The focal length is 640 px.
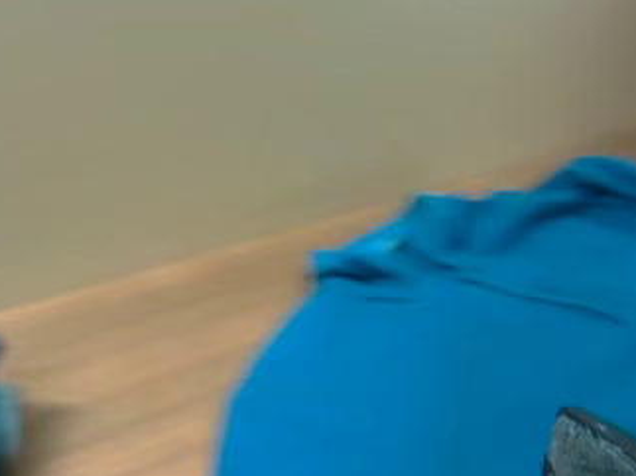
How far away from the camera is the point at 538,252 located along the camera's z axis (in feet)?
1.85

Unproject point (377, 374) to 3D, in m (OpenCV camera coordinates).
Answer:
(0.038, 0.092, 0.441)

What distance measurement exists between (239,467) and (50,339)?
25.0cm

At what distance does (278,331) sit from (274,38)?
27.9 cm

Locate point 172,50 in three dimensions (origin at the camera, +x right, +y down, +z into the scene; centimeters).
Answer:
(-13.3, -17.0, 56.2)

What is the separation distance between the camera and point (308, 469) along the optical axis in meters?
0.37

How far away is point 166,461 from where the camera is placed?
1.272ft

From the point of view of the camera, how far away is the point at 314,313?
519 millimetres

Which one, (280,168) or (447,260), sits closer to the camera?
(447,260)

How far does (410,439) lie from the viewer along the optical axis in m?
0.38

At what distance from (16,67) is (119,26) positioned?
0.10 meters

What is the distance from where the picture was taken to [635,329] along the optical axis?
0.46 metres

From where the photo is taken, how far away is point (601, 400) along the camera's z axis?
397 mm

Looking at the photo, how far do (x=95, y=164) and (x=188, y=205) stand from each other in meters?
0.10

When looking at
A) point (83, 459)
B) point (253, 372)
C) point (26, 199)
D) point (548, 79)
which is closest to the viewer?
point (83, 459)

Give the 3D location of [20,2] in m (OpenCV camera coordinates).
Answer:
(-0.245, -0.194, 0.493)

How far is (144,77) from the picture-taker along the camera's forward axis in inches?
22.09

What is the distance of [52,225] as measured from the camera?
0.58 metres

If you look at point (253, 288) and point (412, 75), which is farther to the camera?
point (412, 75)

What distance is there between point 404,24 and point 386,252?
240mm

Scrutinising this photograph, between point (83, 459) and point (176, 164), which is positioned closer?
point (83, 459)

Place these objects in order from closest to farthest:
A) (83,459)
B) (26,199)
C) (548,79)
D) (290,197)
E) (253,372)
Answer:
1. (83,459)
2. (253,372)
3. (26,199)
4. (290,197)
5. (548,79)

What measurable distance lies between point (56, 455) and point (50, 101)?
30.1 cm
